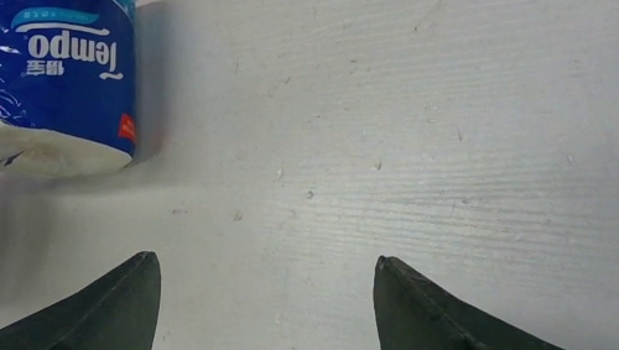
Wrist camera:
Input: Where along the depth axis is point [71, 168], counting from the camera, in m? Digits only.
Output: 0.319
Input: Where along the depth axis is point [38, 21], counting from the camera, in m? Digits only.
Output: 0.262
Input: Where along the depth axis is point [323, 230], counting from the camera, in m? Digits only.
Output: 0.266
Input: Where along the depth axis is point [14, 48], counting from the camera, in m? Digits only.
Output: 0.255
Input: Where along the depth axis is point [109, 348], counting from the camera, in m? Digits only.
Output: 0.100
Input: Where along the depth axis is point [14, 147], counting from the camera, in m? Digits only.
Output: 0.275
